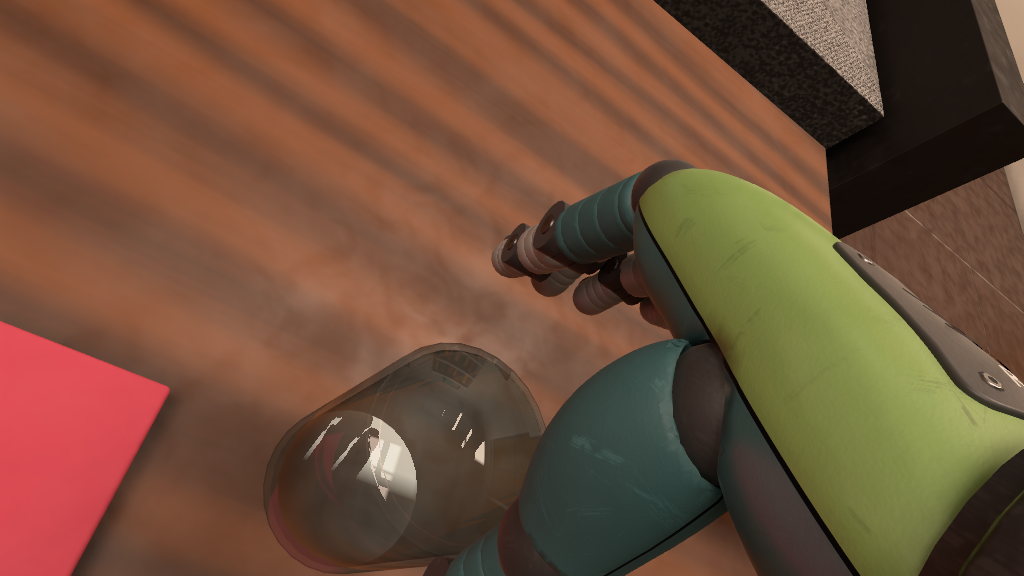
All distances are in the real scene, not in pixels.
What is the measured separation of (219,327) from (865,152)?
1.155m

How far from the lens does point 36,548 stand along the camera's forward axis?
0.201 meters

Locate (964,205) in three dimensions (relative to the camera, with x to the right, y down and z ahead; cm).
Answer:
(164.4, -30.0, 235.3)

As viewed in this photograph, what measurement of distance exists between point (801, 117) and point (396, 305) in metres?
1.019

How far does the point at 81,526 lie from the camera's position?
0.687 ft

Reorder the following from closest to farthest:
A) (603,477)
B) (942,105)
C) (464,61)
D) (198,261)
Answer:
(603,477)
(198,261)
(464,61)
(942,105)

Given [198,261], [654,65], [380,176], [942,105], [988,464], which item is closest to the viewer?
[988,464]

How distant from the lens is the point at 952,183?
108.7 centimetres

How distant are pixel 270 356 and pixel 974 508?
259 millimetres

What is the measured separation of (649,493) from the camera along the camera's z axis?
0.097 m

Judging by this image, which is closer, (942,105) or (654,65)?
(654,65)

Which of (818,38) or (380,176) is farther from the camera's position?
(818,38)

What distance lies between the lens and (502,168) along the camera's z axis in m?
0.395

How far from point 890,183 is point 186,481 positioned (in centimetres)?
119.2

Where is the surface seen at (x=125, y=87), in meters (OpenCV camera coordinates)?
(-0.168, -0.087, 0.282)

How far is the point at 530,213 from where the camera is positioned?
395 millimetres

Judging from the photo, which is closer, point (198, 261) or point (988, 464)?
point (988, 464)

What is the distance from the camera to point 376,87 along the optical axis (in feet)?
1.188

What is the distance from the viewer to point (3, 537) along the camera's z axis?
0.198 m

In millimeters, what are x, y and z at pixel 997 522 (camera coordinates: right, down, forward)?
(44, 21, 58)

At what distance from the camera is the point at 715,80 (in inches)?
23.37

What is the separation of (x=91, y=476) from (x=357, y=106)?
0.217 metres

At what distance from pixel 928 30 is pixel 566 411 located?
52.62 inches
